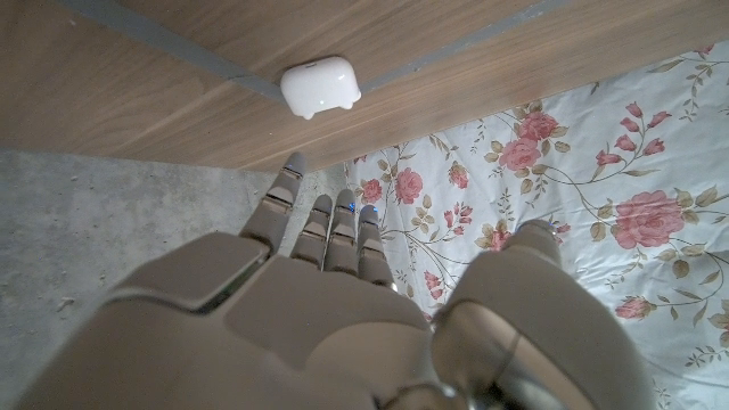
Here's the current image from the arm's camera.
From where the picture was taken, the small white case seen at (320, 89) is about 193 millimetres away.
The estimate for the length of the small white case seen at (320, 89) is 57 millimetres.
